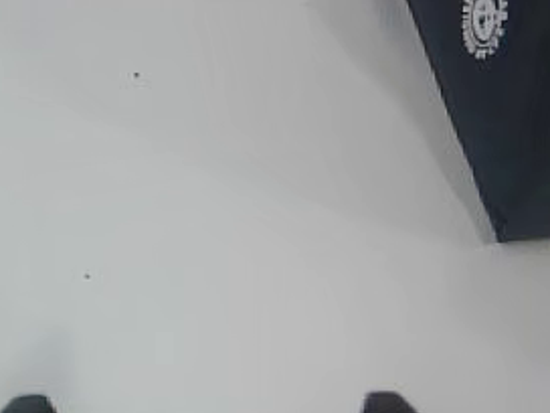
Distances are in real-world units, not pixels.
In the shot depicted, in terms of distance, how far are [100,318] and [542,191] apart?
174 mm

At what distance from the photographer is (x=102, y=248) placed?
413mm

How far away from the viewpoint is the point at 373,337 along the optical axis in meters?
0.379

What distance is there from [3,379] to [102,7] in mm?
209

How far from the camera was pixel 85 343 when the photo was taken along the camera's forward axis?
38.6cm

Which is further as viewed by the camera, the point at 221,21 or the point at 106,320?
the point at 221,21

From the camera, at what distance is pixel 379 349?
37.6cm

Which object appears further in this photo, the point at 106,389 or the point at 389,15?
the point at 389,15

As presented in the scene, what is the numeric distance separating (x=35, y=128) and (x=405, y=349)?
19.9 cm

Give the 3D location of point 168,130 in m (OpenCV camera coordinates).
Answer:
(-0.048, -0.035, 0.449)

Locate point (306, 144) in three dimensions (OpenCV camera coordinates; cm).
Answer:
(1.4, -2.7, 43.7)

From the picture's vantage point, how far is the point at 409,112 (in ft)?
1.455

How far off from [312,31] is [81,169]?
13.0 cm

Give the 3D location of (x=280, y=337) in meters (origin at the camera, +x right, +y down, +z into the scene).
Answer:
(0.002, 0.050, 0.382)

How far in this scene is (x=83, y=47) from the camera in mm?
485

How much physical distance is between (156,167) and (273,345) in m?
0.104

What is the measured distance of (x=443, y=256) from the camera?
0.399 meters

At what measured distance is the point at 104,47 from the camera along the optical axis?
484 millimetres

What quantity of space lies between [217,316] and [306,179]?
2.96 inches

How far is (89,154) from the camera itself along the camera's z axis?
444mm
